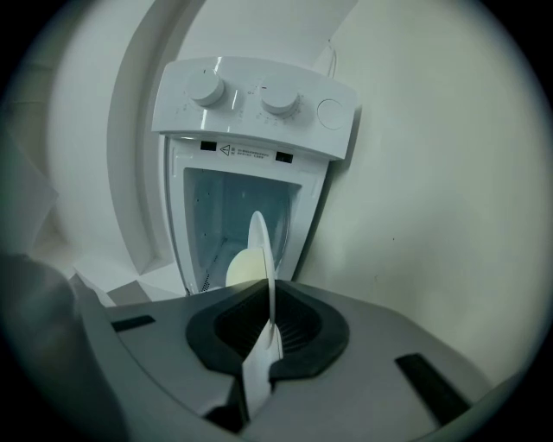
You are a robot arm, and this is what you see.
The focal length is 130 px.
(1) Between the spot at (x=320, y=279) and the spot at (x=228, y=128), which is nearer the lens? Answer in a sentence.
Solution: That would be the spot at (x=228, y=128).
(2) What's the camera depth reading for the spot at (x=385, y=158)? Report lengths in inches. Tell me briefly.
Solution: Depth: 4.0 inches.
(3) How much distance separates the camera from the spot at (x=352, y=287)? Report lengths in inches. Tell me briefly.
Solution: Around 5.0 inches.
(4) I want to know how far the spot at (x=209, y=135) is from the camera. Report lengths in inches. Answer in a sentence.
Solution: It's about 5.0 inches away.
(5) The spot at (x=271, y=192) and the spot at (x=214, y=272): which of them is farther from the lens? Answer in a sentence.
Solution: The farther one is the spot at (x=271, y=192).
